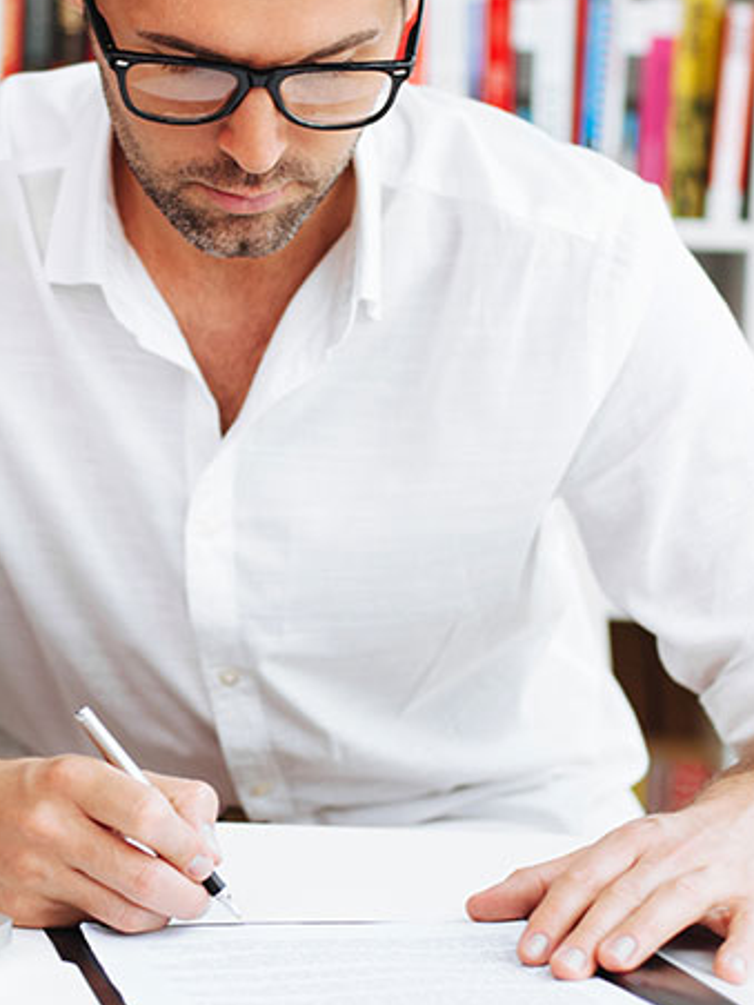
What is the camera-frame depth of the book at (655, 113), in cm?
242.6
